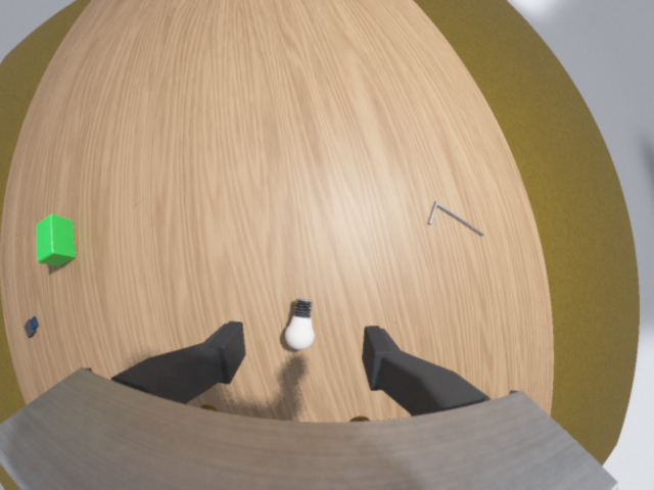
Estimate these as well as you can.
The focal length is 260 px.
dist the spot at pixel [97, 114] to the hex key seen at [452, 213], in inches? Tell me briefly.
About 17.0 in, straight-line.
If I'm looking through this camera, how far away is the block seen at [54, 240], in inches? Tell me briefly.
Somewhere near 5.6 in.
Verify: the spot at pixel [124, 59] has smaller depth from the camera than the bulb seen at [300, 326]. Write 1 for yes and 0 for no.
0
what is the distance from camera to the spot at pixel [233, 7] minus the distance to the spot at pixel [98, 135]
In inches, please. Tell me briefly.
2.2 in more distance.
